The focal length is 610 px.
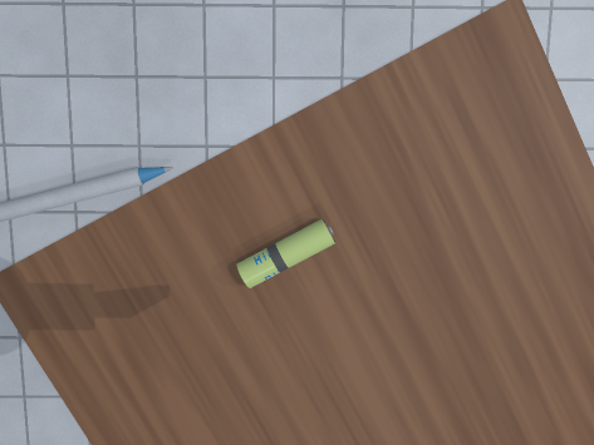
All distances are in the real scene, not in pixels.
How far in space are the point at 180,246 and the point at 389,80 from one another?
0.443 ft

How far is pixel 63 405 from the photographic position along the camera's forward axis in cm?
33.0

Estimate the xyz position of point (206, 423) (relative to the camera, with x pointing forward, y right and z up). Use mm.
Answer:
(333, -50, -110)

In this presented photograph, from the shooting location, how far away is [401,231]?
31.9cm

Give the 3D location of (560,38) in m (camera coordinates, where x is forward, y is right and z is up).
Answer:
(0.308, 0.130, 0.091)

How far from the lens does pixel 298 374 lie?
1.082 feet

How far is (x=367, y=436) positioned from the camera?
33.7 cm

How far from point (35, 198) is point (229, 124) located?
0.103 meters

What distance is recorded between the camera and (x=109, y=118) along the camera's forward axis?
30.7 cm

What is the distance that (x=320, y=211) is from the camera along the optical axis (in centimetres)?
31.7

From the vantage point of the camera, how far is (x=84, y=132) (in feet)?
1.011

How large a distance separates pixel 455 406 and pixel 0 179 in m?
0.268

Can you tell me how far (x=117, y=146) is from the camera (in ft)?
1.016
